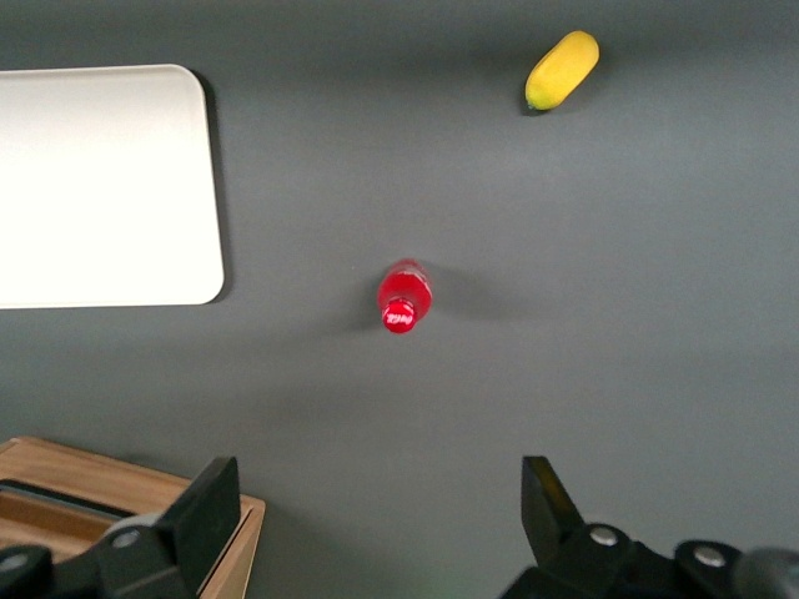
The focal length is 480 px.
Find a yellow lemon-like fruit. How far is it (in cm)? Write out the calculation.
Position in the image: (562, 69)
Endpoints: (544, 55), (577, 88)
Apparent size = sqrt((577 - 544)^2 + (88 - 55)^2) = 47 px
Actual size ≈ 4.6 cm
Depth = focal length * actual size / apparent size = 480 * 4.6 / 47 = 47.0 cm
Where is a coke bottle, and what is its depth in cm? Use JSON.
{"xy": [405, 296], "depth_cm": 40.0}
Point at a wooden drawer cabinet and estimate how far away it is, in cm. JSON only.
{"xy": [114, 504], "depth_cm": 54.6}
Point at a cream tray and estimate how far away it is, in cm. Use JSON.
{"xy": [104, 184], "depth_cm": 54.9}
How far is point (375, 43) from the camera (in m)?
0.511
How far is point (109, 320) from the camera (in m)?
0.584
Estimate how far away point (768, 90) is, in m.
0.509
